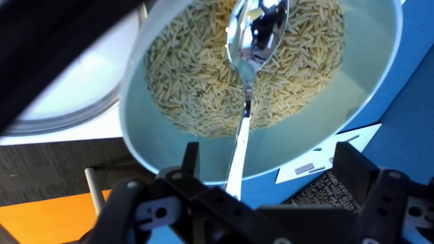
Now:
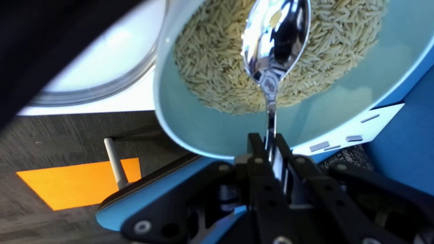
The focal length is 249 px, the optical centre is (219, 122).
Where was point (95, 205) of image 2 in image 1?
[73, 242]
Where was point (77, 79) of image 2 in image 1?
[50, 106]
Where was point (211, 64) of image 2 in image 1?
[184, 88]
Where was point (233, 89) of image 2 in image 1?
[208, 113]
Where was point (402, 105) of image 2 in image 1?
[380, 125]
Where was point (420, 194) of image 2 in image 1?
on the gripper
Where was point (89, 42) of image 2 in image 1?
[60, 69]
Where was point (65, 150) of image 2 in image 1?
[43, 182]
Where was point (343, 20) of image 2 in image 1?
[308, 45]
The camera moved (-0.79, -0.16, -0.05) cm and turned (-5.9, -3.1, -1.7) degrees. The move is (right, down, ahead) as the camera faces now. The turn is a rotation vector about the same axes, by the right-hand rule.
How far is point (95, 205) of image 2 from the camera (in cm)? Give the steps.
Match in image 1: (73, 242)
Lens distortion: small
With the camera's turn undone = (73, 242) rotated by (5.9, 3.1, 1.7) degrees = (93, 205)
Parallax in x = 93 − 95 = -2 px, too small to triangulate
Depth ≈ 171.7 cm
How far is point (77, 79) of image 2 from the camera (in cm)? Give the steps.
Match in image 1: (50, 106)
Lens distortion: small
With the camera's turn undone = (50, 106) rotated by (5.9, 3.1, 1.7) degrees = (68, 76)
Parallax in x = 68 − 77 = -9 px, too small to triangulate
Depth ≈ 18.1 cm
